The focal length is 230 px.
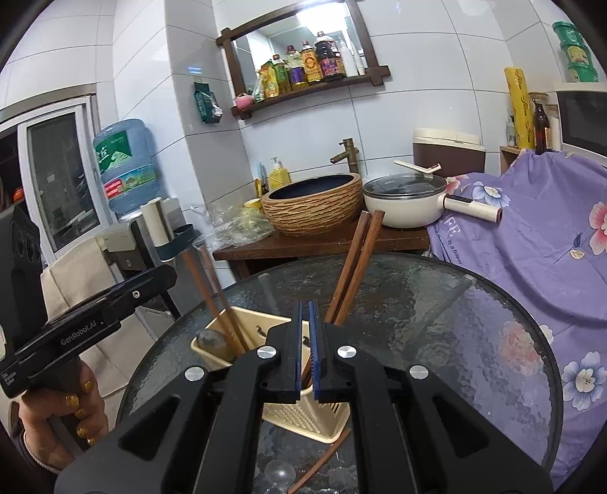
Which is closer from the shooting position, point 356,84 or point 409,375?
point 409,375

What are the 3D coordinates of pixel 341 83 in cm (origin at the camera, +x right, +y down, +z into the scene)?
(16.3, -68.6, 80.9)

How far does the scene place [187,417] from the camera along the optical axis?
4.8 centimetres

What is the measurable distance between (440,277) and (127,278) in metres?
1.226

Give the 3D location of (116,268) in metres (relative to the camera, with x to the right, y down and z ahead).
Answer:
(-0.911, 0.111, 0.868)

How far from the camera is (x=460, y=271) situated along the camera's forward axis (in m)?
0.433

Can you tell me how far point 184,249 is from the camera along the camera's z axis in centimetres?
92.6

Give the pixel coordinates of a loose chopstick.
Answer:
[324,457]

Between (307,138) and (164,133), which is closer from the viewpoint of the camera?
(164,133)

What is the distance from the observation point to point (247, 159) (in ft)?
3.854

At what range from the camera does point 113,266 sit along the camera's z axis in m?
0.856

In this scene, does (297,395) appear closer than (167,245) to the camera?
Yes

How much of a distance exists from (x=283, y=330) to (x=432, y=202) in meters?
0.627

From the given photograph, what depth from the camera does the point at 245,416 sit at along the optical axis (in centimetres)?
5.1

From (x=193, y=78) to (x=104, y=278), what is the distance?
1016 millimetres

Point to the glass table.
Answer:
(474, 327)

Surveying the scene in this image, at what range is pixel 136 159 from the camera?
71.8 centimetres

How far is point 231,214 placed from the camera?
3.041 ft

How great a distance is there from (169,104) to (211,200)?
18.42 inches
